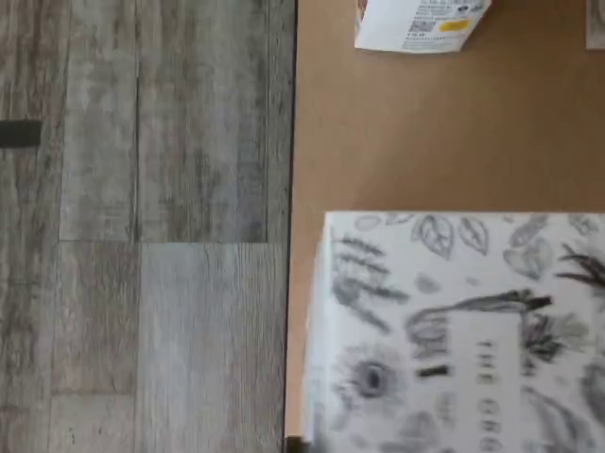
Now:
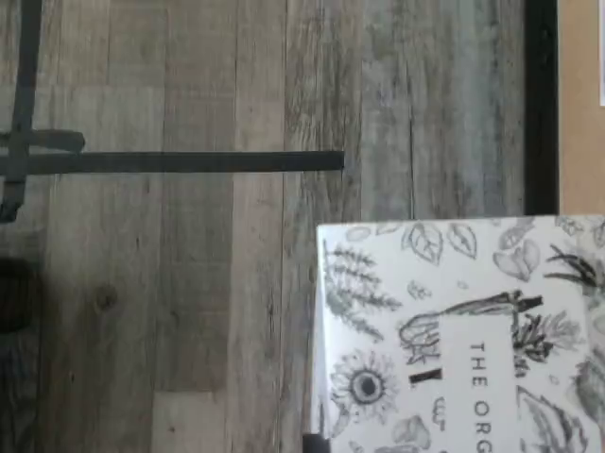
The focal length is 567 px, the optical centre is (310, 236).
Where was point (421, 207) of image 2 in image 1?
[148, 199]
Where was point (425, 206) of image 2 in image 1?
[155, 198]
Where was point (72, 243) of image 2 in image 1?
out of view
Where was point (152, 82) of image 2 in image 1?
out of view
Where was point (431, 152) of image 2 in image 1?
[165, 122]
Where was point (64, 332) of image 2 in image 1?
out of view
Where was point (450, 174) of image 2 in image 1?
[191, 153]
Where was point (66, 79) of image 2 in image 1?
out of view
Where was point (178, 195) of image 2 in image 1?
out of view
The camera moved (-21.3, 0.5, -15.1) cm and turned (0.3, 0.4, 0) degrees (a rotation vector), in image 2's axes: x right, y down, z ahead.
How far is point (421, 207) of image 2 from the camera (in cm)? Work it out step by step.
Same point in image 1: (148, 199)
Lens distortion: small
Without the rotation = (148, 199) rotated by (-0.3, -0.4, 0) degrees = (144, 202)
Parallax in x = 144 - 421 = -277 px
Pixels from centre = 144 - 310 = -166 px
Depth = (focal length * move right - pixels from centre * move ahead) / parallax = (567 * (-21.3) - (-166) * (-15.1)) / (-277) = (-12077.1 - 2506.6) / (-277) = -14583.7 / (-277) = 52.6 cm
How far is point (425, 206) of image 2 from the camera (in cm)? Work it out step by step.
Same point in image 1: (155, 198)
Lens distortion: small
Without the rotation = (155, 198) rotated by (-0.3, -0.4, 0) degrees = (151, 201)
Parallax in x = 151 - 425 = -274 px
Pixels from centre = 151 - 310 = -159 px
Depth = (focal length * move right - pixels from centre * move ahead) / parallax = (567 * (-21.3) - (-159) * (-15.1)) / (-274) = (-12077.1 - 2400.9) / (-274) = -14478 / (-274) = 52.8 cm
